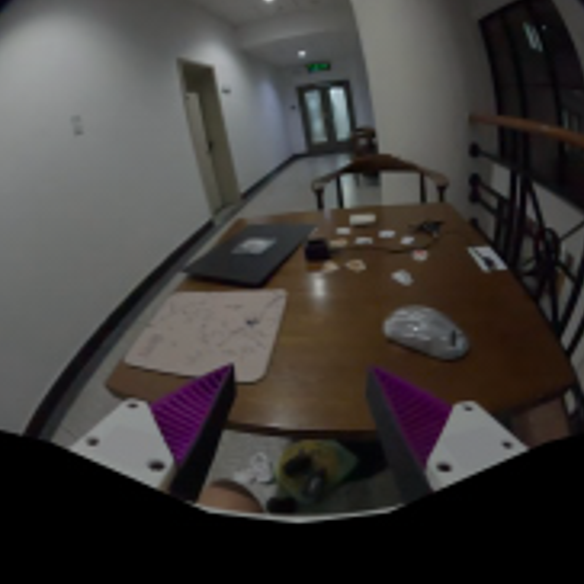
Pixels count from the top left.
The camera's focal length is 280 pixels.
camera-to-pixel 351,245 distance: 62.9 cm.
the long wooden table at 341,312 depth value: 44.0 cm.
the closed dark laptop at 255,251 distance from viewpoint: 66.1 cm.
pixel 251,97 depth estimate: 409.2 cm.
